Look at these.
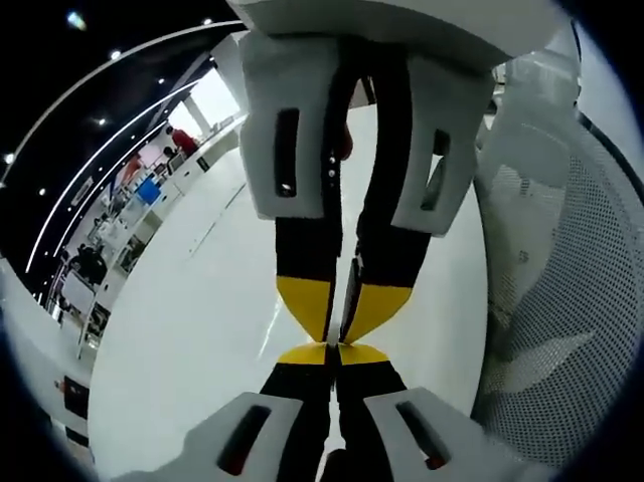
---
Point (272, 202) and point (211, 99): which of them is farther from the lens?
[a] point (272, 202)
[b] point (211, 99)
[b] point (211, 99)
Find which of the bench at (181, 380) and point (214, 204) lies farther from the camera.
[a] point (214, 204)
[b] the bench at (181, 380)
[a] point (214, 204)
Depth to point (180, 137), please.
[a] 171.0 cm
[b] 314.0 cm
[b] 314.0 cm
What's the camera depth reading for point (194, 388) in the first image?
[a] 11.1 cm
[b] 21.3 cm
[b] 21.3 cm
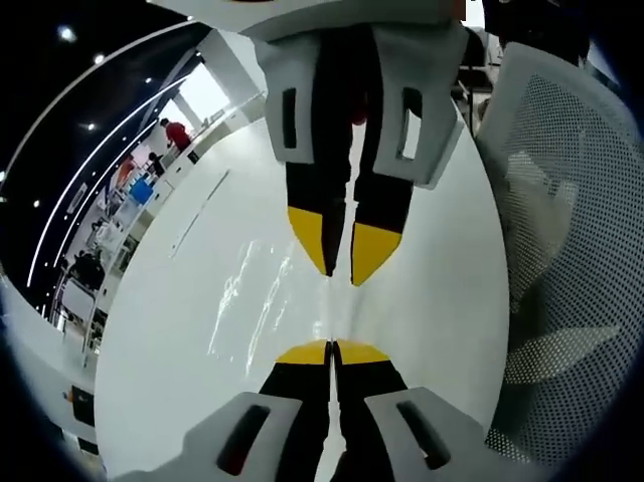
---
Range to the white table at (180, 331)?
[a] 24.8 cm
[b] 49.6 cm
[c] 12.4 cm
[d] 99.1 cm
[a] 24.8 cm
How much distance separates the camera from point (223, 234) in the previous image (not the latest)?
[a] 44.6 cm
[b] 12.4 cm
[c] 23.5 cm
[a] 44.6 cm
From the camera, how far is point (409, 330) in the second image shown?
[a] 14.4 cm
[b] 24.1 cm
[a] 14.4 cm
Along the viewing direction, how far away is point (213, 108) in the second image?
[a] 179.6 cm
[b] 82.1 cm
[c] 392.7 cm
[c] 392.7 cm
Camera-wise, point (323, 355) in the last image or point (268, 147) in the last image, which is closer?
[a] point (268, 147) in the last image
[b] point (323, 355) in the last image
[b] point (323, 355) in the last image
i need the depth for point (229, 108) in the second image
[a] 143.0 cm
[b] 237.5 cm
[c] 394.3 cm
[c] 394.3 cm
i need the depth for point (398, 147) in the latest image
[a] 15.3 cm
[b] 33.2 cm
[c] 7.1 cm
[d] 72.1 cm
[c] 7.1 cm
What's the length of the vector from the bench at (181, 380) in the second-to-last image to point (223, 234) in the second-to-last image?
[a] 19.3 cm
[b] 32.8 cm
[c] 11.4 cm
[b] 32.8 cm
